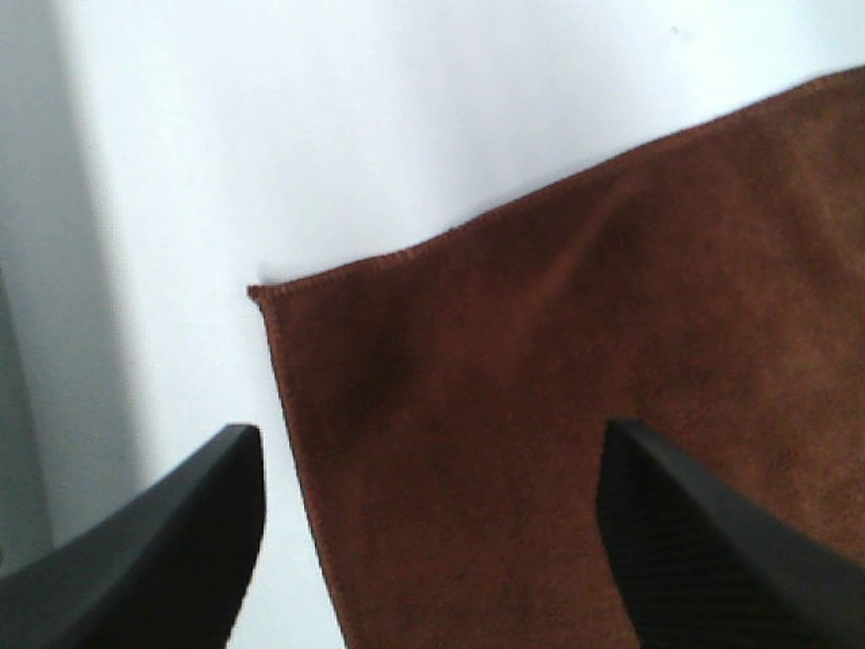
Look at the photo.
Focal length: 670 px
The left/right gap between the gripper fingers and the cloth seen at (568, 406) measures 2 in right.
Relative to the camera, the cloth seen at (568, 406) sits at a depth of 9 in.
